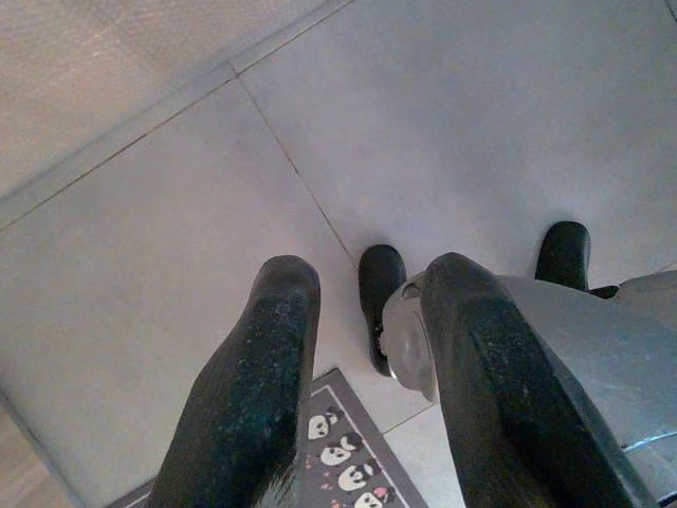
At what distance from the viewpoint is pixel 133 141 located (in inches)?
24.25

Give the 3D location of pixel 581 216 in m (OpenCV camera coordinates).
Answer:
(0.360, -0.053, 0.640)

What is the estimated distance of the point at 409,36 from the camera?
1.992ft

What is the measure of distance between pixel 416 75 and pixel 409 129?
0.08 meters

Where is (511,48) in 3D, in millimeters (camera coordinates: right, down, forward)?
(245, -293, 613)

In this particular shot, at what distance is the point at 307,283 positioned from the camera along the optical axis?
0.09 metres

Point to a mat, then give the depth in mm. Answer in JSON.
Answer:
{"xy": [339, 449], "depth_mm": 664}

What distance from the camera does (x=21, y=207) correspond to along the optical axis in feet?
2.06

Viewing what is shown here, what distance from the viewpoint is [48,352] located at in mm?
655

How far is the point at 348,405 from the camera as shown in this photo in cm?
65.9

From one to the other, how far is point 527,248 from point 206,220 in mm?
480

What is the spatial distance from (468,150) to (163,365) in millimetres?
563

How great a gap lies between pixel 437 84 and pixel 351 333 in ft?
1.27

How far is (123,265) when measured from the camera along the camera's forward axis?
0.64 meters

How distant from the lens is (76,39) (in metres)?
0.38
